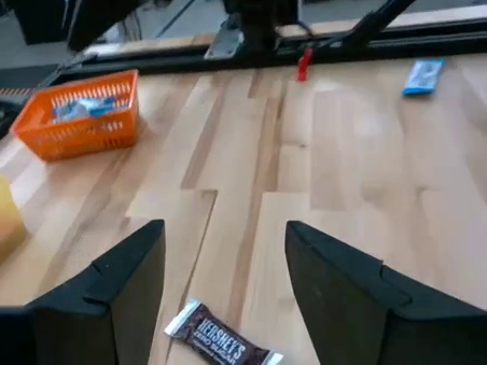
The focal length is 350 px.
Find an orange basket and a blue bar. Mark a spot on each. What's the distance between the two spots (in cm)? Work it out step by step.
Orange basket: pixel (81, 113), depth ≈ 43.4 cm
Blue bar: pixel (423, 74), depth ≈ 42.5 cm
Gap in the image plane ≈ 42.5 cm
Depth gap = 43.4 - 42.5 = 0.9 cm
Distance = √(gap in the image plane² + depth gap²) = √(42.5² + 0.9²) = 42.5 cm
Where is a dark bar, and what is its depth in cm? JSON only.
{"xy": [222, 338], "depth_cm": 22.7}
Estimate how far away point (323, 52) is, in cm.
51.0
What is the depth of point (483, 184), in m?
0.29
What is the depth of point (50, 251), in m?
0.33
